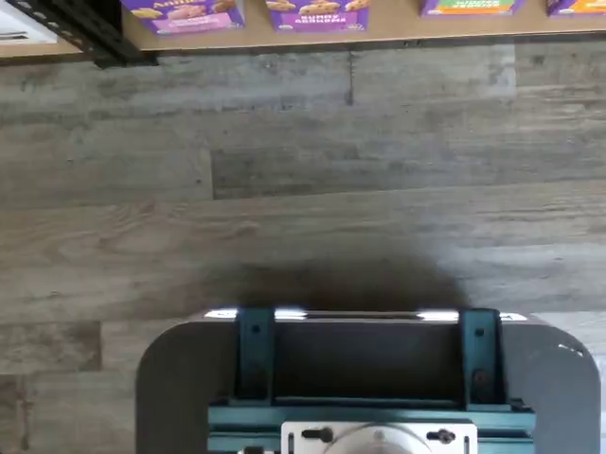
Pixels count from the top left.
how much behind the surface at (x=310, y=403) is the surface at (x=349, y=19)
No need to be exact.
237 mm.
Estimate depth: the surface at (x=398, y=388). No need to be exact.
622 mm.
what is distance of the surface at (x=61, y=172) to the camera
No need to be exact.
971 mm.
